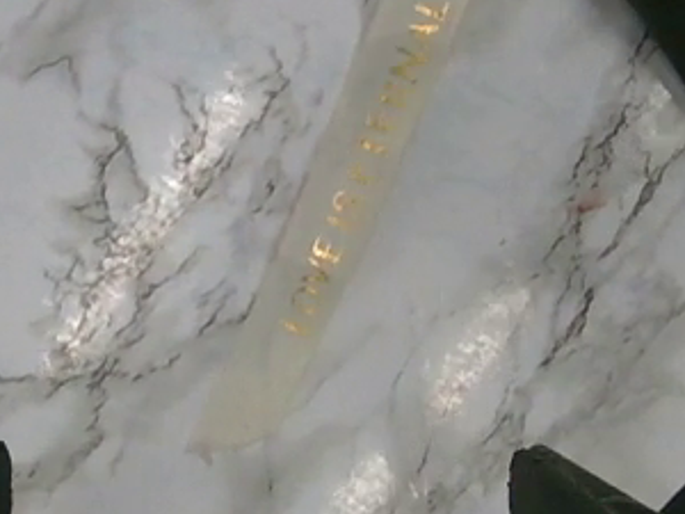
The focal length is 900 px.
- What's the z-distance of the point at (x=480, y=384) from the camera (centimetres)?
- The camera is 30.3cm from the point at (x=480, y=384).
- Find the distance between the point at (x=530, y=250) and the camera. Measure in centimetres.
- The point at (x=530, y=250) sits about 29.6cm away.
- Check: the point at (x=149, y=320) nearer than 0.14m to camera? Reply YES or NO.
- NO
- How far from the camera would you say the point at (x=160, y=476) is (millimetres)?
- Around 307mm.
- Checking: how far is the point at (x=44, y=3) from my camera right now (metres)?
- Approximately 0.285m.
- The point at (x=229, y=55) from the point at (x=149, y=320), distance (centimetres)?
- They're about 9.0cm apart.
